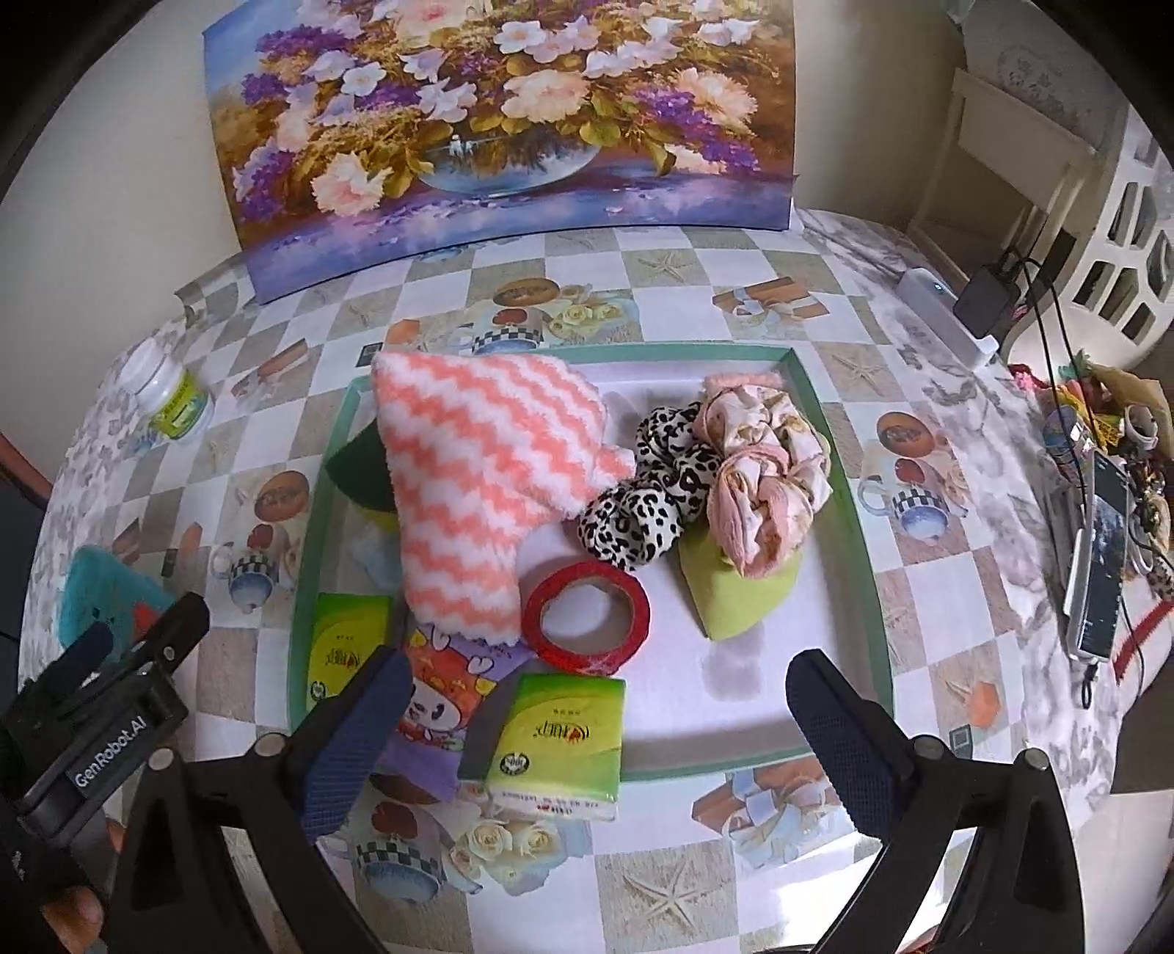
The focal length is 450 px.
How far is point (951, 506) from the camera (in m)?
0.240
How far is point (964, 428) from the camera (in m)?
0.268
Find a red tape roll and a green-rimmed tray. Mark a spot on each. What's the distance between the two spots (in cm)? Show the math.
Red tape roll: pixel (601, 664), depth: about 19.2 cm
Green-rimmed tray: pixel (706, 707), depth: about 19.9 cm
Gap across the image: about 5.8 cm
Depth gap = 19.9 - 19.2 = 0.7 cm
Straight-line distance = sqrt(gap across the image^2 + depth gap^2) = sqrt(5.8^2 + 0.7^2) = 5.8 cm
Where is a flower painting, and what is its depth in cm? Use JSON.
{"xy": [422, 170], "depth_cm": 30.8}
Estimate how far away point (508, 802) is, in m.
0.141
